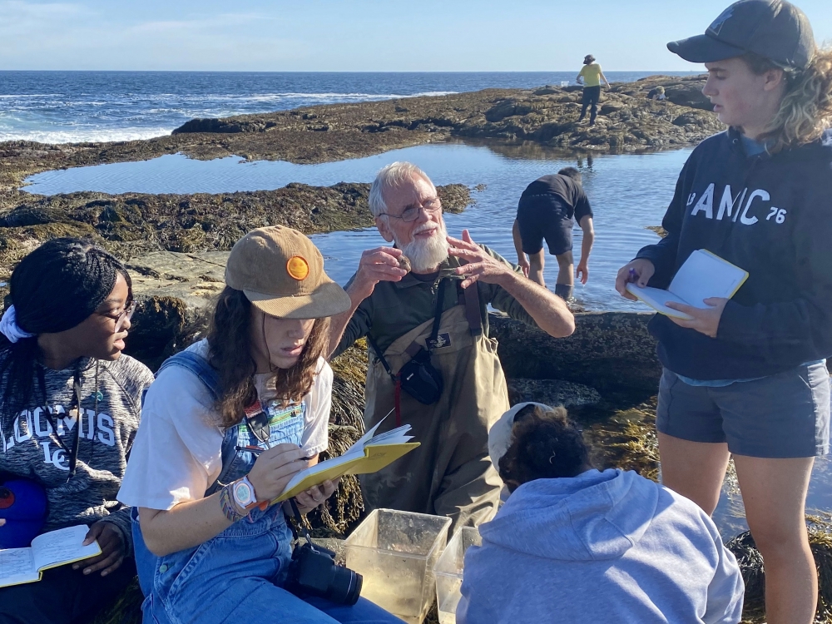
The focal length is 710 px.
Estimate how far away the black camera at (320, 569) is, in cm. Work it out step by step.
Edges: (289, 563), (362, 585)
Real size ≈ 24.4 cm
Apparent size = sqrt((362 - 289)^2 + (585 - 563)^2) = 76 px
Distance from the camera = focal length * real size / apparent size = 710 * 24.4 / 76 = 227.9 cm
